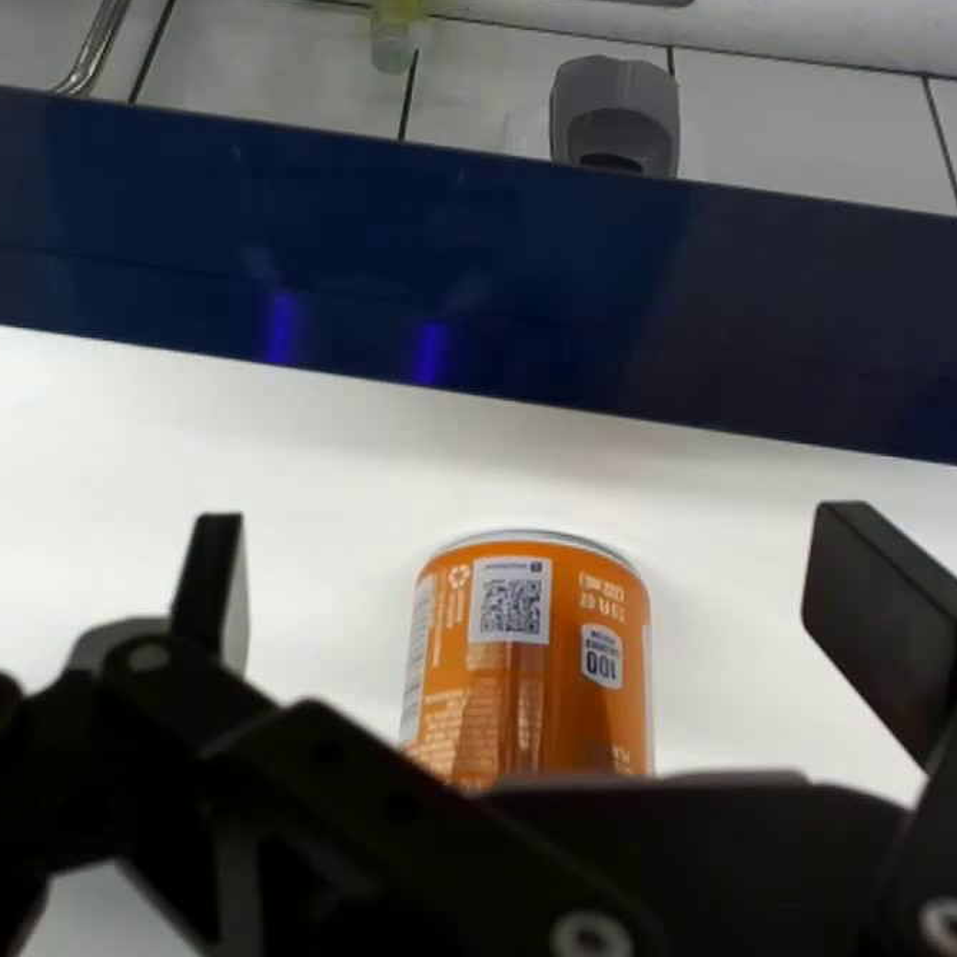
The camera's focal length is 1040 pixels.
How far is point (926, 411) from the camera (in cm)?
20.9
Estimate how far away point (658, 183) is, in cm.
24.4
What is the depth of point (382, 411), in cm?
21.5
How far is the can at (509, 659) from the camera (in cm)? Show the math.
Physical span: about 5.4 cm
Edge pixels: (409, 660), (649, 658)
Span in the image = sqrt((649 - 409)^2 + (660 - 658)^2) = 240 px
Depth = focal length * physical span / span in the image = 1040 * 5.4 / 240 = 23.4 cm
